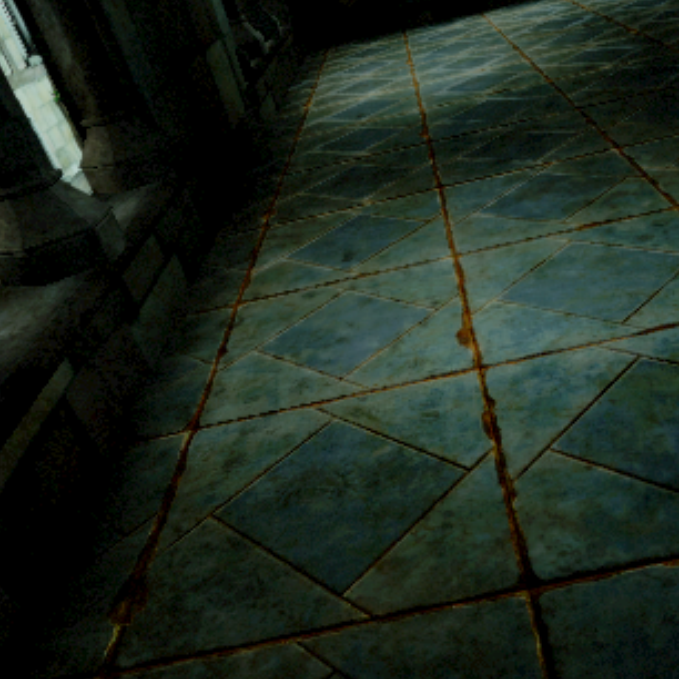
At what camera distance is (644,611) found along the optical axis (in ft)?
3.78

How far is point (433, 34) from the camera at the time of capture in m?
7.97

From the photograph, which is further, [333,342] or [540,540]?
[333,342]

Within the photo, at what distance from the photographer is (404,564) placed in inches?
56.9

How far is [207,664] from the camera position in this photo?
1.37 metres

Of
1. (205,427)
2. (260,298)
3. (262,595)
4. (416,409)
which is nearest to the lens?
(262,595)

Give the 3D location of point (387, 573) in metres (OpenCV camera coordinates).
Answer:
(0.09, 0.49, 1.44)

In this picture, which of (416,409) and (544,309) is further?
(544,309)

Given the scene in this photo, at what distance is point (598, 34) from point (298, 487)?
5459 mm

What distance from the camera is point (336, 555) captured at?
1.53 metres

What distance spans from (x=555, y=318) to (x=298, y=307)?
39.8 inches

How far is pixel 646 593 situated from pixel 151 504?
4.18ft

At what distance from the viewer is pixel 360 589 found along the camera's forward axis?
1.42 m

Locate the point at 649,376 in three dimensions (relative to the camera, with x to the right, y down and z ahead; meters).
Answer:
(0.81, 0.09, 1.78)

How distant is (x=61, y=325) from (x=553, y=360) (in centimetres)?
135

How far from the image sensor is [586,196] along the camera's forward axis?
3008mm

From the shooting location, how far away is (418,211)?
11.1 ft

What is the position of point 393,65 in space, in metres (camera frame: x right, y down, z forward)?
(0.53, -2.36, 6.90)

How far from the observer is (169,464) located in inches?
81.2

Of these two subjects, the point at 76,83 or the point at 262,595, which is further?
the point at 76,83

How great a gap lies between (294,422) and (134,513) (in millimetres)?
483

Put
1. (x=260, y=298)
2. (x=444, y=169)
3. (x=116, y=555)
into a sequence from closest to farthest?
(x=116, y=555), (x=260, y=298), (x=444, y=169)

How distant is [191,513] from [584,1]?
7480 millimetres
